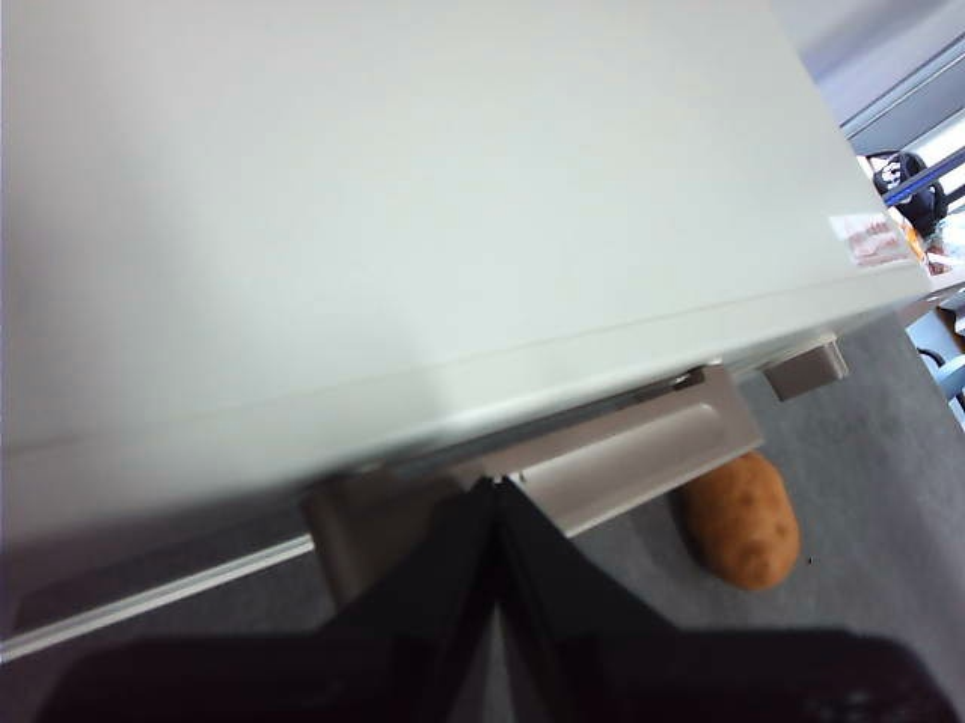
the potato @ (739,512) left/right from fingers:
right by 0.144 m
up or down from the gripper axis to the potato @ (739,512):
down
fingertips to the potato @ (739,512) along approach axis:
0.243 m
